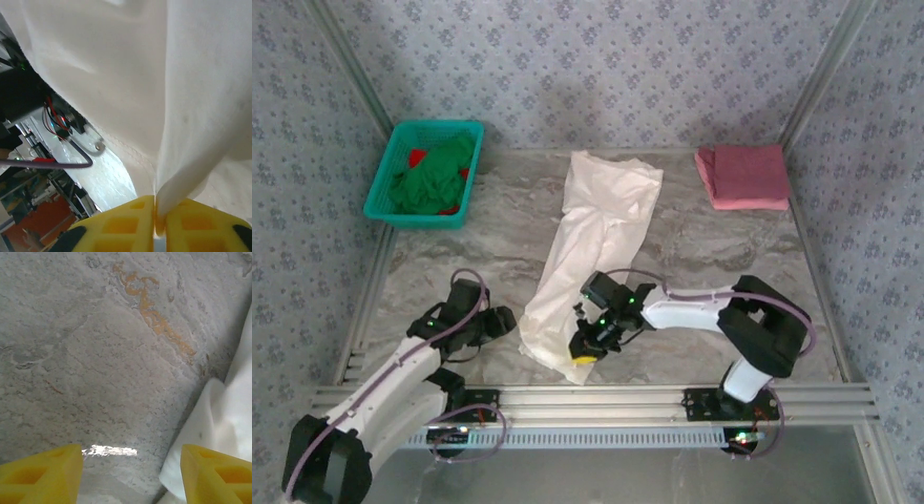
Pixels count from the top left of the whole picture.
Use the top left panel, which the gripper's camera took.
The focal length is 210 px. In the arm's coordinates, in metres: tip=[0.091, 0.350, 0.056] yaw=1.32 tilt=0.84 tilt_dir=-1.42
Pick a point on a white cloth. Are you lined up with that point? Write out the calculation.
White cloth: pixel (225, 79)
Spot straight below the gripper: (211, 154)
Error right in the image: about 0.000 m
Error up in the image: about 0.049 m
Image right, in the arm's axes = (cos(yaw), sin(yaw)) = (cos(1.32), sin(1.32)) = (0.248, 0.969)
Image up, in the arm's axes = (-sin(yaw), cos(yaw)) = (-0.969, 0.248)
Move = error right * image right + error up * image up = 0.000 * (0.248, 0.969) + 0.049 * (-0.969, 0.248) = (-0.047, 0.012) m
Goal = tip + move = (0.091, 0.350) + (-0.047, 0.012) = (0.044, 0.362) m
Length of the move = sqrt((-0.047)^2 + 0.012^2) = 0.049 m
Lined up (within 0.02 m)? 0.049 >= 0.02, so no
